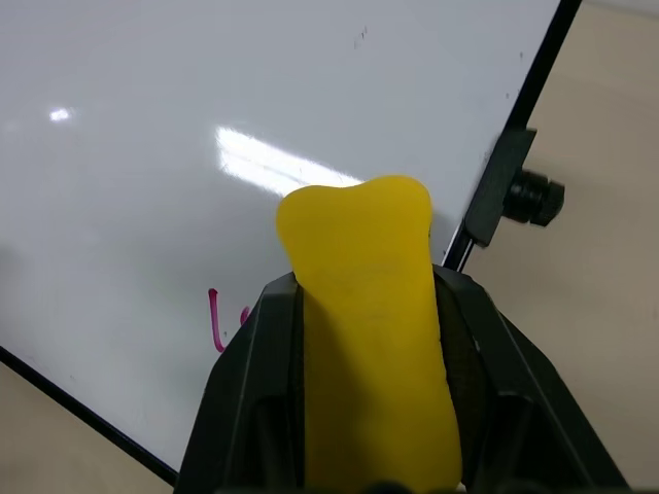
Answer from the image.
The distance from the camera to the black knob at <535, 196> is 106 mm.
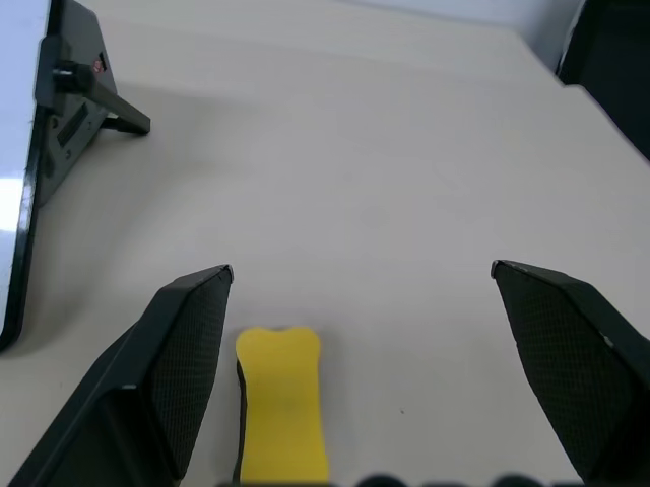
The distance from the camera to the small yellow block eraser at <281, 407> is 150 mm.
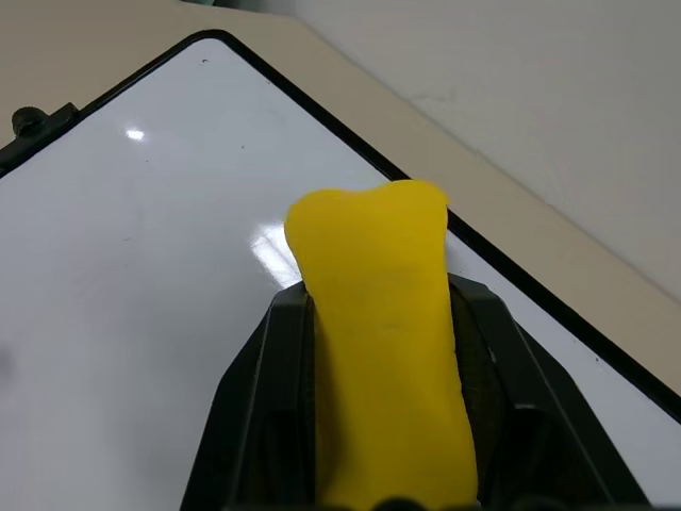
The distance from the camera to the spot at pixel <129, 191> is 125 mm.
